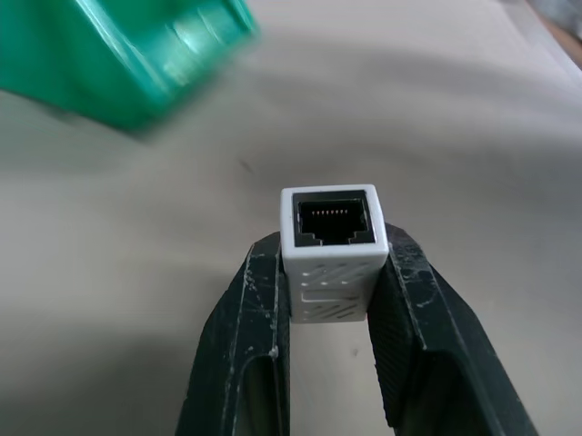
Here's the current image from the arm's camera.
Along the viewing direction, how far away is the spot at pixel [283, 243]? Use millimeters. 74 mm.
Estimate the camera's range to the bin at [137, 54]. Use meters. 0.154 m.
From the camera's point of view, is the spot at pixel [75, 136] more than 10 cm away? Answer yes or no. Yes.
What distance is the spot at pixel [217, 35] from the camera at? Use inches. 7.8 in.
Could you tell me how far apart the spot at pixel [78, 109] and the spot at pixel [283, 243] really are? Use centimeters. 15.3 cm.
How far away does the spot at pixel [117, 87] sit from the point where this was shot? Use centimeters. 15.5 cm.
